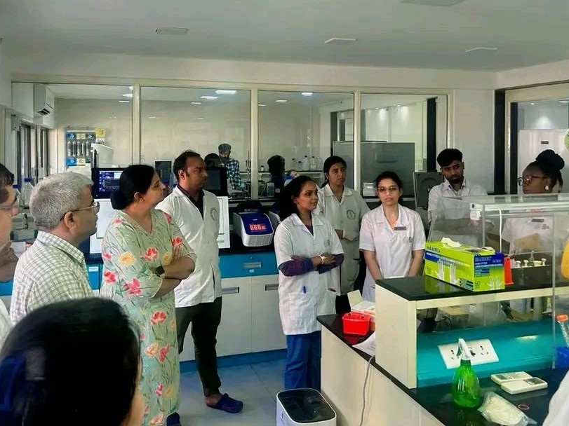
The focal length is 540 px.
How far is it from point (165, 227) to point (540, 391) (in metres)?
1.69

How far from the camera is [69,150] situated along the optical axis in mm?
6103

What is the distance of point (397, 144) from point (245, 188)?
5.30 ft

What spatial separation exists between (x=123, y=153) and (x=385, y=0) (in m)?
3.28

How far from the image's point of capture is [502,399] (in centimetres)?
160

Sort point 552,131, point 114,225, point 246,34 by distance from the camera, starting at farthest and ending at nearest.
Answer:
1. point 552,131
2. point 246,34
3. point 114,225

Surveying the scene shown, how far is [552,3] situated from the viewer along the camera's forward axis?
9.76 feet

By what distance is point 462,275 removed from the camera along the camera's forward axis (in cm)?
184

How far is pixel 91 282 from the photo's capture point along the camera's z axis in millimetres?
3738

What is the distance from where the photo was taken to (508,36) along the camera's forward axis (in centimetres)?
379

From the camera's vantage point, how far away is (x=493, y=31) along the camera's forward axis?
363 centimetres

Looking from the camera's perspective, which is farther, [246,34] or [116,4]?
[246,34]

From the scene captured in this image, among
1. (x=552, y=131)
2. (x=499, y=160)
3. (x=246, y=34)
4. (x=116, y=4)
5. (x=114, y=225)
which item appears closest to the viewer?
(x=114, y=225)

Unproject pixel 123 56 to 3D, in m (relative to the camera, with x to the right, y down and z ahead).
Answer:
(-1.32, -1.29, 4.47)

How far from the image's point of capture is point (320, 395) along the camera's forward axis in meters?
2.48

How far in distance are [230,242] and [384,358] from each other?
243 cm

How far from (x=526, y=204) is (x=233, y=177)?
128 inches

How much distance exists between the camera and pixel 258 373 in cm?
401

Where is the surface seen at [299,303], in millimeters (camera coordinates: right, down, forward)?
(85, 502, 2998)

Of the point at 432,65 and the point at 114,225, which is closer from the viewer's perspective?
the point at 114,225

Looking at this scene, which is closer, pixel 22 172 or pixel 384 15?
pixel 384 15

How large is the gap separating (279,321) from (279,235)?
1.32 metres

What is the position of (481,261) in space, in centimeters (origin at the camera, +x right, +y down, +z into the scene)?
(65, 16, 180)
